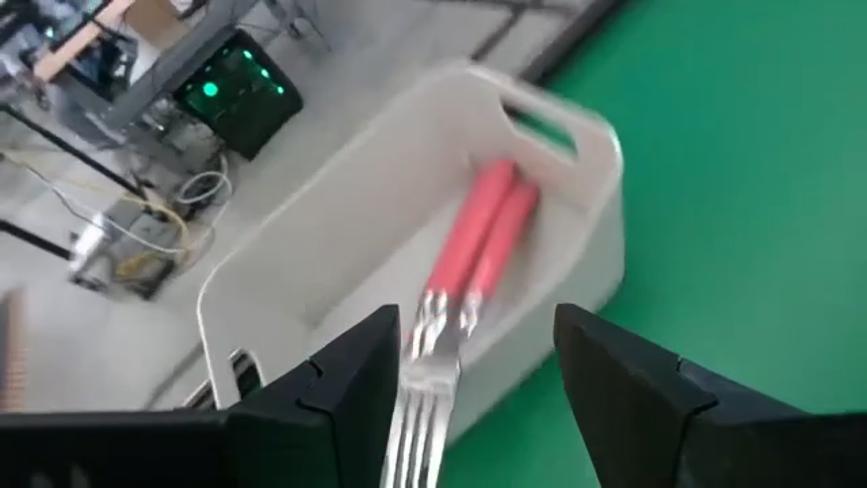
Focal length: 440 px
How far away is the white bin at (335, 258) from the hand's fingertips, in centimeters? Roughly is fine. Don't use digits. nineteen centimetres
